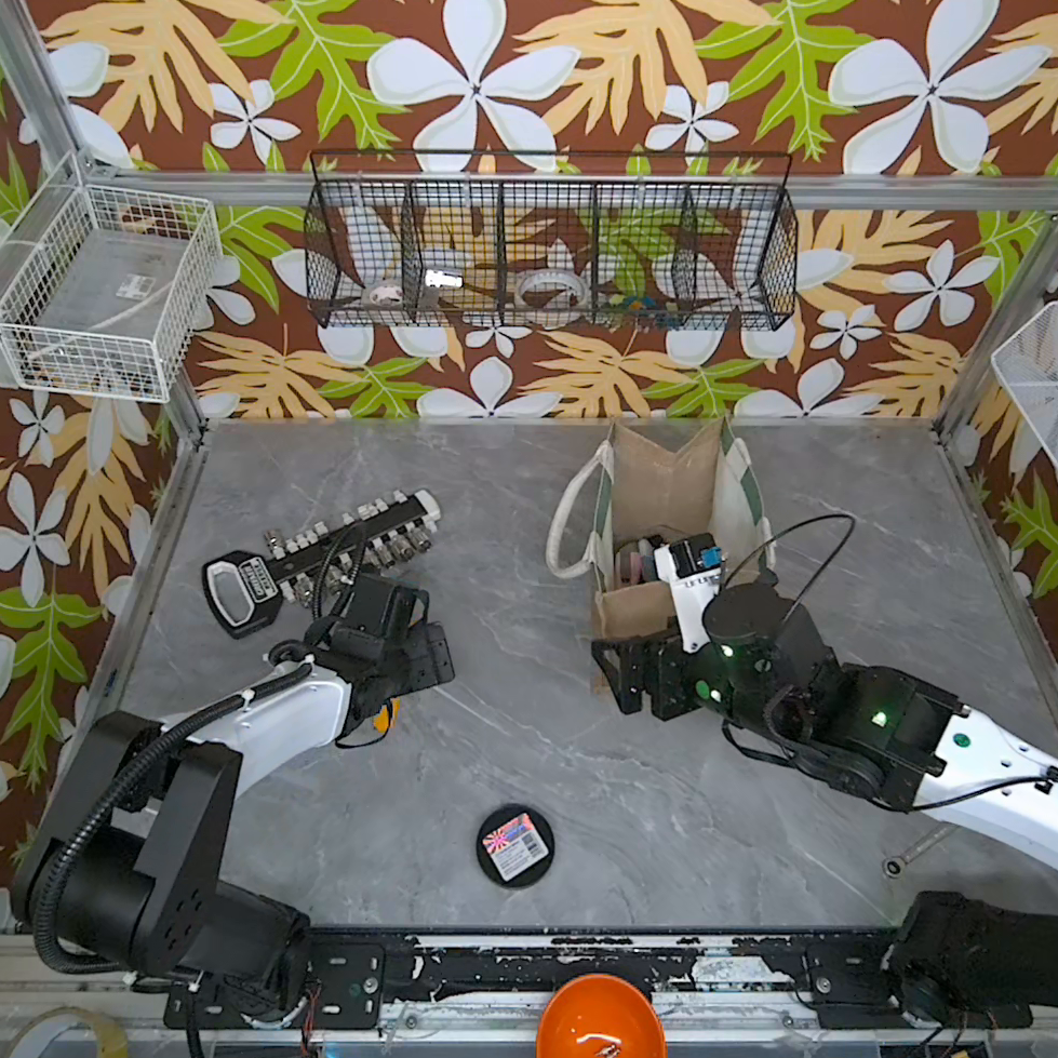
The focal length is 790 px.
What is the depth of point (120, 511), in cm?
106.8
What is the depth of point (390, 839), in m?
0.847
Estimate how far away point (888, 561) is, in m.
1.073
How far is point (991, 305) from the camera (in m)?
1.102
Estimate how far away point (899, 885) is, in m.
0.821
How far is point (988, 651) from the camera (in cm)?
99.0
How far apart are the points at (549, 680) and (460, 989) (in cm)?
33.2
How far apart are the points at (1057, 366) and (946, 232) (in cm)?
22.7
